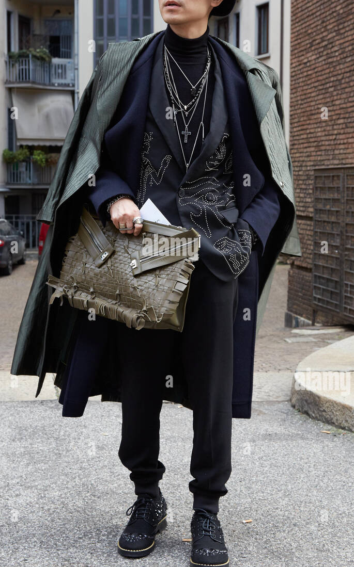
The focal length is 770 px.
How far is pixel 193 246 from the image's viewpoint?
2.67 meters

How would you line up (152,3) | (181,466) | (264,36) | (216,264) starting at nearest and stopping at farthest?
(216,264), (181,466), (264,36), (152,3)

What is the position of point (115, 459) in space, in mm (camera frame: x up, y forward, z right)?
(-984, 4278, -343)

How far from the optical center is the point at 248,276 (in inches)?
121

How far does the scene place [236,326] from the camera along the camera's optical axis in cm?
312

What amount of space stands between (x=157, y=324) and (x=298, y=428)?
102 inches

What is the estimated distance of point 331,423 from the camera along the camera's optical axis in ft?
16.7

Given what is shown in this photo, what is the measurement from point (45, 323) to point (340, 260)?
8850 millimetres

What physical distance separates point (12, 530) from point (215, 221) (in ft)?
5.34

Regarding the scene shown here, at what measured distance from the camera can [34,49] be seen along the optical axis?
32.2 m

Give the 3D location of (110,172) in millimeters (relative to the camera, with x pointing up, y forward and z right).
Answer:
(432, 2970, -259)

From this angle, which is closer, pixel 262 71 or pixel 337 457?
pixel 262 71

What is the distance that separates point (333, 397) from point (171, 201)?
2645 millimetres

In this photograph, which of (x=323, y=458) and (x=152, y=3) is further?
(x=152, y=3)

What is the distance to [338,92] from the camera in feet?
37.4

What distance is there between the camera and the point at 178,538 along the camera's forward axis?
127 inches

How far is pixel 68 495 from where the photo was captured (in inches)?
147

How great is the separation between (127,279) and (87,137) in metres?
0.64

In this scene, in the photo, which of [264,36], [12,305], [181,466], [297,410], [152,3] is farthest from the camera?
[152,3]

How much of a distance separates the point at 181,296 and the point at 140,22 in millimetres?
32060

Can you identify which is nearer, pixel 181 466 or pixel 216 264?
pixel 216 264

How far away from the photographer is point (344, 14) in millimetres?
11136

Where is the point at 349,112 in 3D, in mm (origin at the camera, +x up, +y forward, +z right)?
(2479, 11081, 2501)
